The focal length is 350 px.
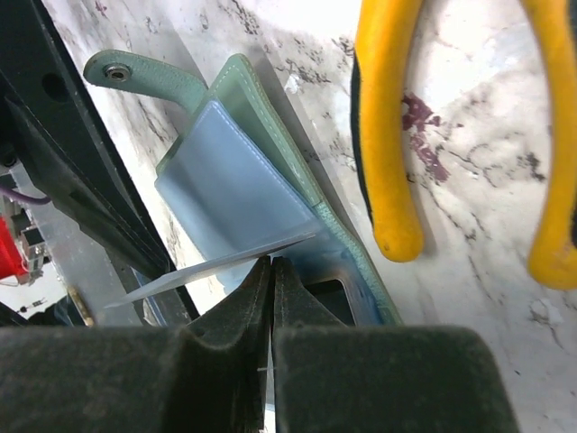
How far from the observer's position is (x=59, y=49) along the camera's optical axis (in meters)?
0.278

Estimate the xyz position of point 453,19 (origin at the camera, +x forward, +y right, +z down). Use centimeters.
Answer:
(8.2, 3.8, -4.7)

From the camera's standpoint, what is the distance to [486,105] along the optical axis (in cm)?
8.3

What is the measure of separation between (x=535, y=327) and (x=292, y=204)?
0.084 m

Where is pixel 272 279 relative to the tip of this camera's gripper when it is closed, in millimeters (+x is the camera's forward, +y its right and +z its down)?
(-28, -1, 1)

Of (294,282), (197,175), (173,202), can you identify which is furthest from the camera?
(173,202)

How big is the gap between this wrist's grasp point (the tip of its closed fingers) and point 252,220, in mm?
23

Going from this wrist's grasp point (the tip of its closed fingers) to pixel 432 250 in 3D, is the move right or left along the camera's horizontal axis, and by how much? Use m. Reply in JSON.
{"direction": "right", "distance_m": 0.048}

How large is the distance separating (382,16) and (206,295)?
0.200 meters

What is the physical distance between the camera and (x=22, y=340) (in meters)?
0.034

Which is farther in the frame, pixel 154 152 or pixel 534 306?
pixel 154 152

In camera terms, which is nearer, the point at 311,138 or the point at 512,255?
the point at 512,255

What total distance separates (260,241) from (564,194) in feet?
0.375

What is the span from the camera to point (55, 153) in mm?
120

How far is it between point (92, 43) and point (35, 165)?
0.134m

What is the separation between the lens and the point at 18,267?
871mm

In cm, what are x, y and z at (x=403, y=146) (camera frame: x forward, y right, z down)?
(10.1, 3.2, -2.1)

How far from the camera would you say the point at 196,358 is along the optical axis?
0.042 meters

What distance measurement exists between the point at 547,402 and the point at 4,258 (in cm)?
108.3

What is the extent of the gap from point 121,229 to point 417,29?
120 millimetres

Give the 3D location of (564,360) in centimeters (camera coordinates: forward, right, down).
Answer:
(9.1, 7.1, 3.7)

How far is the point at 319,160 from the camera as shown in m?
0.126

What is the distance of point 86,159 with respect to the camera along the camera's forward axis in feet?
0.415

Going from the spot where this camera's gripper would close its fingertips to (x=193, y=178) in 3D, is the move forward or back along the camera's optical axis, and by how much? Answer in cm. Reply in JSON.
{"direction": "forward", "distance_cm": 2.3}

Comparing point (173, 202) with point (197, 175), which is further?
point (173, 202)

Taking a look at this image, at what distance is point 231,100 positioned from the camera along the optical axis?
138 millimetres

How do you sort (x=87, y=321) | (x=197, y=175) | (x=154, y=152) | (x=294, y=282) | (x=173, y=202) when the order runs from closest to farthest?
(x=294, y=282), (x=197, y=175), (x=173, y=202), (x=154, y=152), (x=87, y=321)
